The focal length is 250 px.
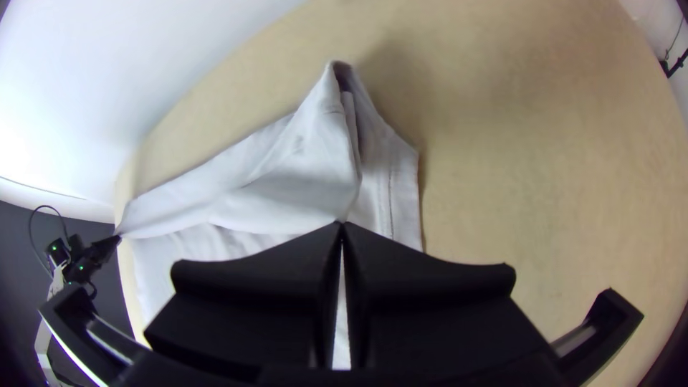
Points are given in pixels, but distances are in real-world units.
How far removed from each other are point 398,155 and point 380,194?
0.099 feet

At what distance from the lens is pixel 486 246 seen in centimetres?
13.6

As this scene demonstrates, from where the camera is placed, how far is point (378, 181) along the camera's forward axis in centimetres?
16.8

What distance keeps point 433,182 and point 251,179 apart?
0.161m

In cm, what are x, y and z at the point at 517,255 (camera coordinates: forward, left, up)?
(12.4, -11.5, -6.1)

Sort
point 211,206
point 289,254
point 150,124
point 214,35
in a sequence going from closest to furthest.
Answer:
point 289,254 < point 211,206 < point 214,35 < point 150,124

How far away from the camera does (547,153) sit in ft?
0.411

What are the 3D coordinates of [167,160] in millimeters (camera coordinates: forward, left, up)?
(341, 297, 5)

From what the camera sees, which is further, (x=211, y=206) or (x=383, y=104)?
(x=211, y=206)

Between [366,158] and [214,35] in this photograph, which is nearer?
[366,158]

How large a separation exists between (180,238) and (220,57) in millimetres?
287

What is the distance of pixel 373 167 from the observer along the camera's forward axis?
171mm

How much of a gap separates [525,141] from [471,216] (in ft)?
0.213

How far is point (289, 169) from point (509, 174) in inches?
6.73

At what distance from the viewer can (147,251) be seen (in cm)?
33.7

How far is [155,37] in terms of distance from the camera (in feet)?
0.819

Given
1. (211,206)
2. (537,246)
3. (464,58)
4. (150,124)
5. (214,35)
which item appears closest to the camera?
(537,246)

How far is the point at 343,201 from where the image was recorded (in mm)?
177

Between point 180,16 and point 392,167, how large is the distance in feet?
1.120

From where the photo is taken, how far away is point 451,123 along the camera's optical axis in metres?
0.161

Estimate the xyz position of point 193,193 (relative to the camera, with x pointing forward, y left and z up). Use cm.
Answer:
(27.0, 19.0, -3.8)

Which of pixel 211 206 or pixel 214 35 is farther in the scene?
pixel 214 35

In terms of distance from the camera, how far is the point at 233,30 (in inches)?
11.90
